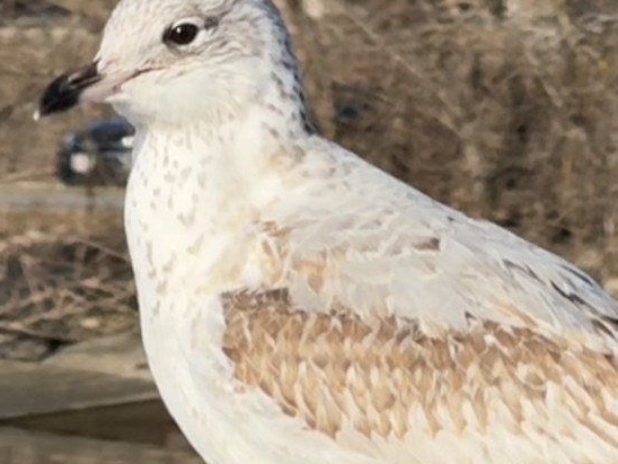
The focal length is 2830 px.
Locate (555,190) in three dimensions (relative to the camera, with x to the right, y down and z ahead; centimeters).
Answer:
(178, -30, 2046)

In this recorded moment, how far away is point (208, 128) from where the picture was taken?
18.4 ft

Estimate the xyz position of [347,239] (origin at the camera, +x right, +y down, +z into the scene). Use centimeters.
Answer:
(7, 2, 545)

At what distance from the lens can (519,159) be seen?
67.8ft

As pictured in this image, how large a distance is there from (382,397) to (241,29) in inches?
32.7

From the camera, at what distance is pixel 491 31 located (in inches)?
808

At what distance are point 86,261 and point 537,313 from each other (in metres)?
15.9

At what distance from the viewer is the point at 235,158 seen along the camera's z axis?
559 cm

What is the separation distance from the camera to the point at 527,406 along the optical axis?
5373mm

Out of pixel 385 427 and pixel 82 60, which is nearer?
pixel 385 427

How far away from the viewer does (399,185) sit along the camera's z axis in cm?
565

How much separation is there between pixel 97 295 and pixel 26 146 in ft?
4.06

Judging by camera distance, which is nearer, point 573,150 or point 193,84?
point 193,84

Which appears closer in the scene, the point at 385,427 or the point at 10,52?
the point at 385,427

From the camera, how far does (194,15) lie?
224 inches

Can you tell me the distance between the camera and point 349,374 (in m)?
5.39

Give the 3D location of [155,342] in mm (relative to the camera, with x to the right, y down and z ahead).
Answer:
(-304, 218, 5597)

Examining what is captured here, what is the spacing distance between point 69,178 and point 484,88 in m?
3.15

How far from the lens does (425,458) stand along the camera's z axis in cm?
537

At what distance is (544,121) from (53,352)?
13.2 feet

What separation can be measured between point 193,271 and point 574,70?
1504 centimetres
